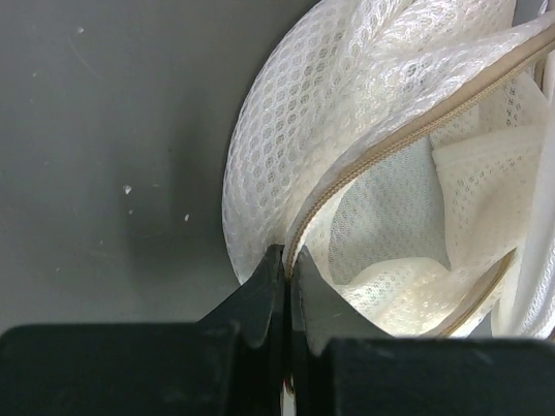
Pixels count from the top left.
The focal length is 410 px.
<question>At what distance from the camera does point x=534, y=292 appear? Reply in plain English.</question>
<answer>Close to 12.9 centimeters.</answer>
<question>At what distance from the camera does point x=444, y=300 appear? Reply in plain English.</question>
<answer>Close to 16.7 centimeters.</answer>
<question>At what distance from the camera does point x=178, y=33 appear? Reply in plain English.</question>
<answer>Close to 12.2 centimeters.</answer>
